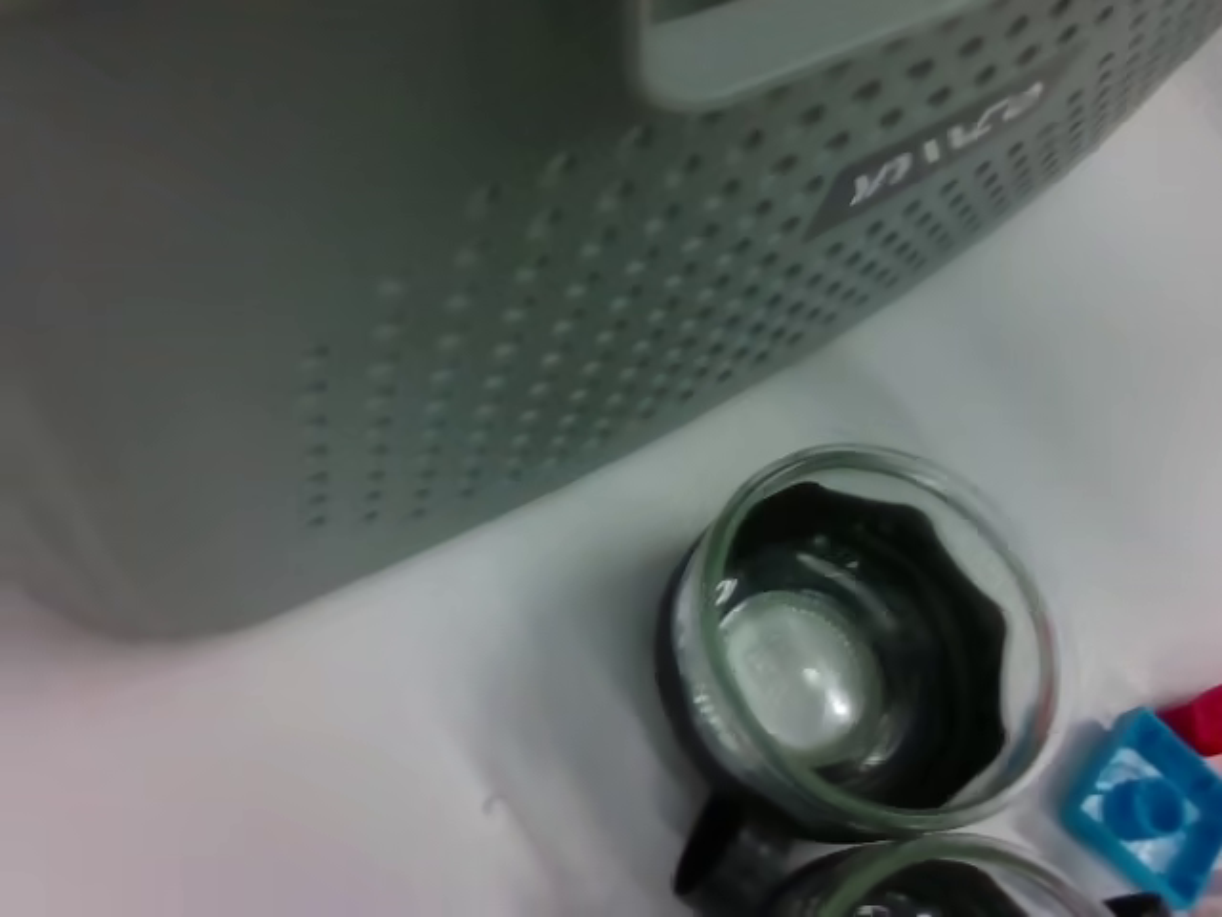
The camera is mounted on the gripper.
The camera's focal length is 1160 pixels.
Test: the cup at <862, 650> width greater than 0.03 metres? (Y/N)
Y.
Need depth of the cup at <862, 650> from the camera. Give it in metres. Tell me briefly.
Somewhere near 0.268 metres.
